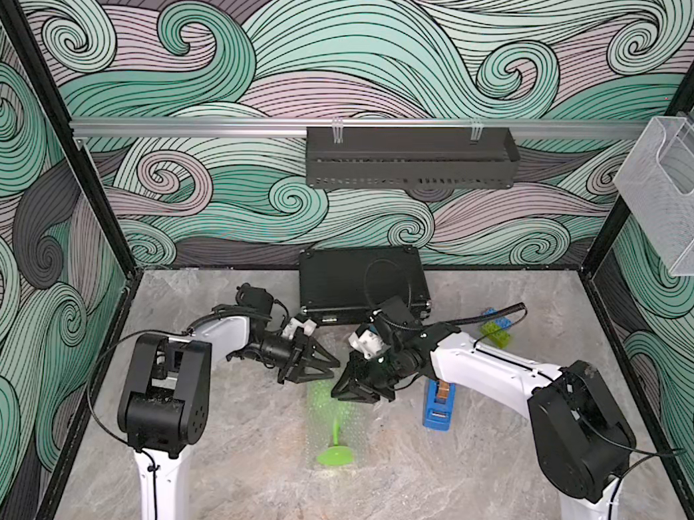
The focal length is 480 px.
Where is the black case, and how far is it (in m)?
(365, 282), 0.798 m
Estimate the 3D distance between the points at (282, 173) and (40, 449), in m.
0.735
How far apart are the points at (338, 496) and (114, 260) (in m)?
0.802
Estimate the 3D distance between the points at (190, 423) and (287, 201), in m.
0.694
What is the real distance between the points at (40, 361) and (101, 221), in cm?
37.3
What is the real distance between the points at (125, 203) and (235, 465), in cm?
66.6
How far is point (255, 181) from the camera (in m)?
1.101
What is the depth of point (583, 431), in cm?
51.8
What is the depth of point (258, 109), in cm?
96.6
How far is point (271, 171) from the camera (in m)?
1.075
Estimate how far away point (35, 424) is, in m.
0.901
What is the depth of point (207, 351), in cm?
59.4
